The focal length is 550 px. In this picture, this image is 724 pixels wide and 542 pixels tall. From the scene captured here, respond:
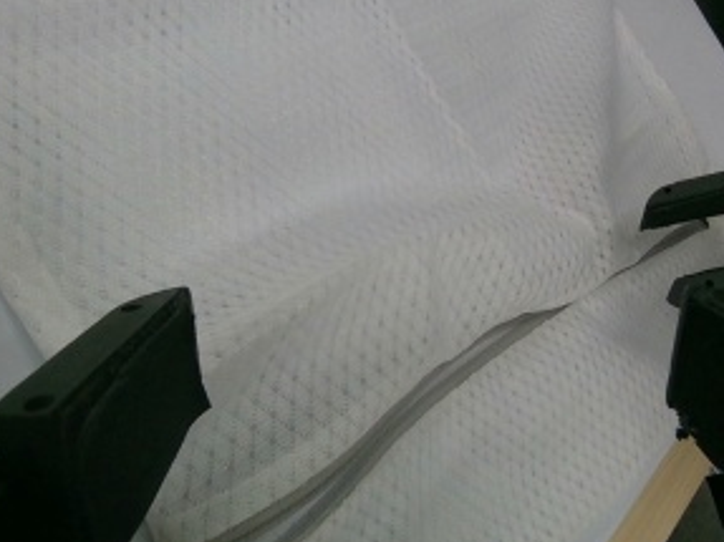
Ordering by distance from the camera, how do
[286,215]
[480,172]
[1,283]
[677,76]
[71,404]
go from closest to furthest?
1. [71,404]
2. [1,283]
3. [286,215]
4. [480,172]
5. [677,76]

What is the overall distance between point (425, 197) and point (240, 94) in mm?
90

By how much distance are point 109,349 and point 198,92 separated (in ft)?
0.528

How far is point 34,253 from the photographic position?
6.82 inches

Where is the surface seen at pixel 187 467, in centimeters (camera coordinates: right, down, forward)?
(-5.4, 6.2, 17.2)

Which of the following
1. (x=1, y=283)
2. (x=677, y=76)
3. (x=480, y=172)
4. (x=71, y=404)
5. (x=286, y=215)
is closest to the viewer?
(x=71, y=404)

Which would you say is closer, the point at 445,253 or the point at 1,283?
the point at 1,283

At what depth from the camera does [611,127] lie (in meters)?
0.327

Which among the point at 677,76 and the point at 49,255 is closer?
the point at 49,255

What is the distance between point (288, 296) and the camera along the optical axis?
0.674 ft

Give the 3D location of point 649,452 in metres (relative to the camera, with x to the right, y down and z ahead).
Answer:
(0.145, 0.091, 0.267)

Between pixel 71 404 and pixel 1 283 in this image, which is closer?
pixel 71 404

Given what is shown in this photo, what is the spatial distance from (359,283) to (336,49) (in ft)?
0.362

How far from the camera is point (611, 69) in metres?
0.342

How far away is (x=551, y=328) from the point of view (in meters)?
0.259

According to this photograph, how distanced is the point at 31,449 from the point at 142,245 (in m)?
0.134

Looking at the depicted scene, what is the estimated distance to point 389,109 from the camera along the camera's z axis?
25.3cm

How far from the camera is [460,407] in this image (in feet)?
0.739

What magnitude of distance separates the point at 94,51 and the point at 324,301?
0.122 meters

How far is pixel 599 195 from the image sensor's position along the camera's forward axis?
0.300 metres

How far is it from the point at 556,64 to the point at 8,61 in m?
0.273

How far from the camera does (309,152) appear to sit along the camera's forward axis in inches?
8.96

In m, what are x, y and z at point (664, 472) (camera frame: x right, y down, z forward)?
(0.155, 0.103, 0.271)
